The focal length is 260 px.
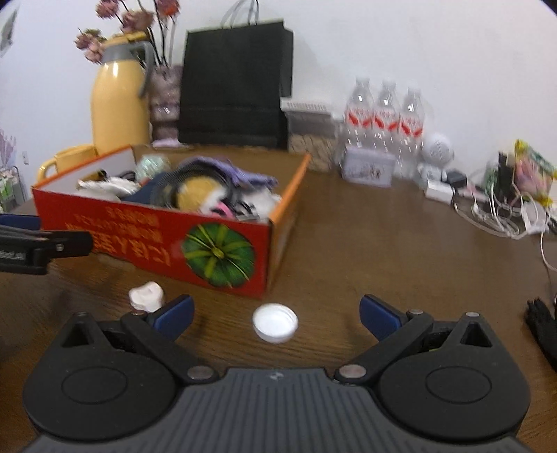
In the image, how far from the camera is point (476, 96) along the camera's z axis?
44.2 centimetres

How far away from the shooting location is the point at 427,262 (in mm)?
264

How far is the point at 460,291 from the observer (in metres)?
0.22

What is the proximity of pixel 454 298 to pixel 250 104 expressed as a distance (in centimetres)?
50.7

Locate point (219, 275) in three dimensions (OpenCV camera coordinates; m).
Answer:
(-0.045, 0.033, 0.197)

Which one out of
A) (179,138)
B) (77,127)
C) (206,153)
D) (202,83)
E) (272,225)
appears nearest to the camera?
(272,225)

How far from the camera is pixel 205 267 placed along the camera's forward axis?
19.7 cm

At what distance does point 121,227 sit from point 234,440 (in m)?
0.21

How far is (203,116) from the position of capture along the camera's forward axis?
544 mm

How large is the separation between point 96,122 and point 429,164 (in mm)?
756

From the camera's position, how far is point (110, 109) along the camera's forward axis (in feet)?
1.34

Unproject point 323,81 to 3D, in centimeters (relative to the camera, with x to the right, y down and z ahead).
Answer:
(11.1, -36.4, 54.4)

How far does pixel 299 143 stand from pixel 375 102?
213mm

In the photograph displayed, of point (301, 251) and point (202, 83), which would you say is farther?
point (202, 83)

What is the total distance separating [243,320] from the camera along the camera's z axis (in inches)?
7.27

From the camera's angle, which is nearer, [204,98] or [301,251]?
[301,251]

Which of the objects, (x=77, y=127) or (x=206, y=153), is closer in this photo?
(x=206, y=153)

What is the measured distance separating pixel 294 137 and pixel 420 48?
40.0 centimetres

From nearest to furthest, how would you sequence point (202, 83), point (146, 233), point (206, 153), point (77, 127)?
point (146, 233) < point (206, 153) < point (202, 83) < point (77, 127)

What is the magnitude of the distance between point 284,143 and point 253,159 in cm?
18.4

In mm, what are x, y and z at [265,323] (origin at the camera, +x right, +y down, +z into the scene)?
(-9, 63, 172)

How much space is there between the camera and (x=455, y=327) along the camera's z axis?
0.07 m

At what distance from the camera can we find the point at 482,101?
44.1cm
